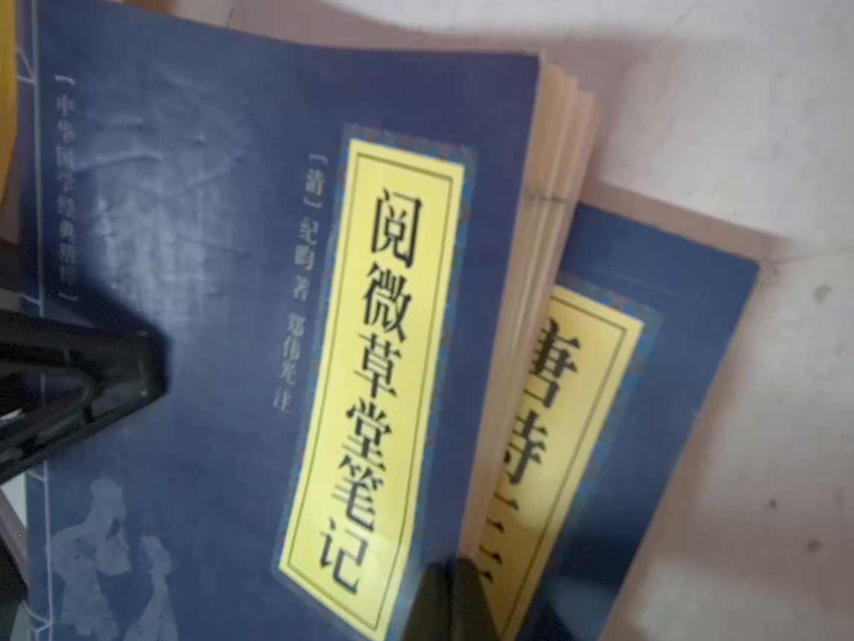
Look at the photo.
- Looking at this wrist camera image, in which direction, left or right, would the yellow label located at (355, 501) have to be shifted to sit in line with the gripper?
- right
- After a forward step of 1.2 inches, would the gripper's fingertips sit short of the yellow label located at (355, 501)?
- no
